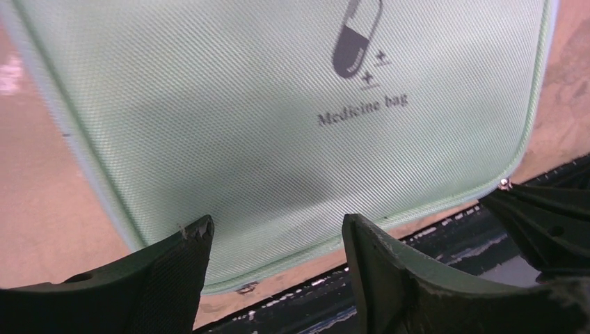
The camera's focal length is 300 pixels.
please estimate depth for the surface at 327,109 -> Approximately 14.8 cm.
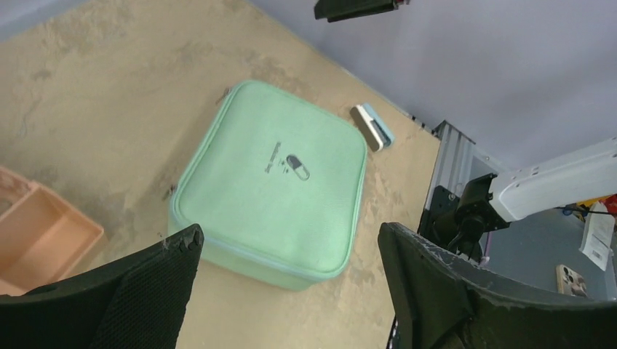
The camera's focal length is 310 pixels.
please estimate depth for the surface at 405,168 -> Approximately 64.8 cm.
